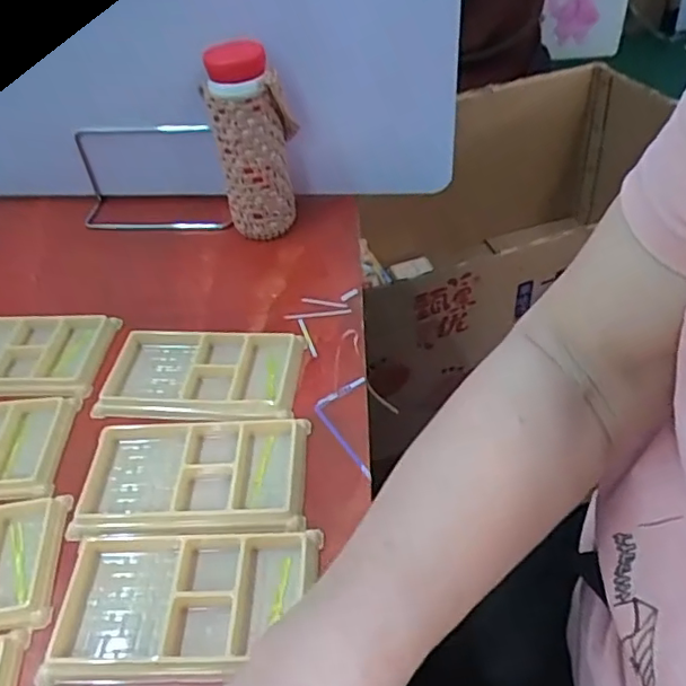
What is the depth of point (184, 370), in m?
0.454
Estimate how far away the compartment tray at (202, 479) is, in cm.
40.1
